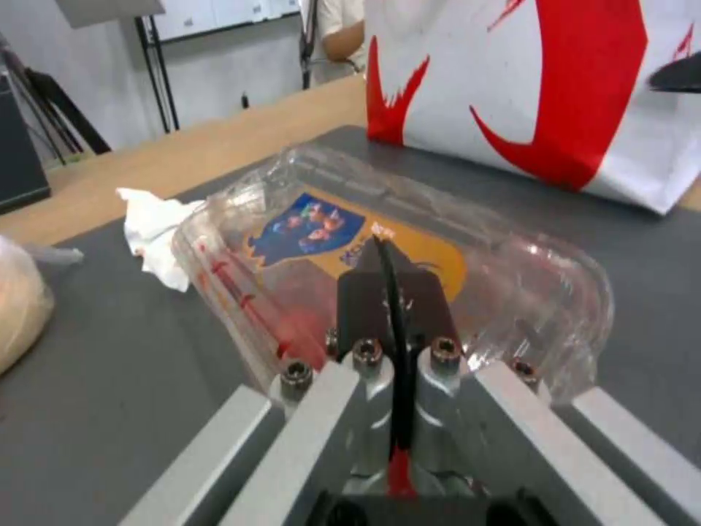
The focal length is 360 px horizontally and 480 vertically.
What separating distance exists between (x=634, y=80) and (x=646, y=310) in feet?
0.349

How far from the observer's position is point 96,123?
230.9 cm

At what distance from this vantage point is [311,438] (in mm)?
71

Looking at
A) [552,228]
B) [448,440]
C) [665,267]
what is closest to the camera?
[448,440]

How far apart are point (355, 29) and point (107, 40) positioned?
162.6 centimetres

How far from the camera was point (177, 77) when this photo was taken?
2589 millimetres

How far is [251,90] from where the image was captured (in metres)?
3.028

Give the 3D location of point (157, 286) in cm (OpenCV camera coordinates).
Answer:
(-13.0, 1.0, 24.0)

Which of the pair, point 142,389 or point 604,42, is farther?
point 604,42

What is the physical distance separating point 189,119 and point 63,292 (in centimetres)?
279.9

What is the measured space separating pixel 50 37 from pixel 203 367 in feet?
8.949

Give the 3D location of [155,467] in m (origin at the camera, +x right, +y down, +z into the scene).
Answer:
(-0.078, 0.061, 0.143)

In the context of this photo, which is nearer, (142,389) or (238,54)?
(142,389)

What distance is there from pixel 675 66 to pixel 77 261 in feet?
1.325

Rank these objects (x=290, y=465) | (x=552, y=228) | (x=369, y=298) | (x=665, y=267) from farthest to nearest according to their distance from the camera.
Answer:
(x=552, y=228) > (x=665, y=267) > (x=369, y=298) > (x=290, y=465)

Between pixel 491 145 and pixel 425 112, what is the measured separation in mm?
68

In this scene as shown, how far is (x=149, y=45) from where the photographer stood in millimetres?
2174

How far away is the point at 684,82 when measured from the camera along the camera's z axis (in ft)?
0.594

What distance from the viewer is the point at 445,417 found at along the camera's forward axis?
3.66 inches

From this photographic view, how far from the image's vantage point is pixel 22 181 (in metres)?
0.383

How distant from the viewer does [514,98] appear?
25.8cm

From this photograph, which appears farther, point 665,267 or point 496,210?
point 496,210

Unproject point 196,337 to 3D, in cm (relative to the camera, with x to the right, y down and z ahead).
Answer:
(-8.6, 3.0, 20.0)
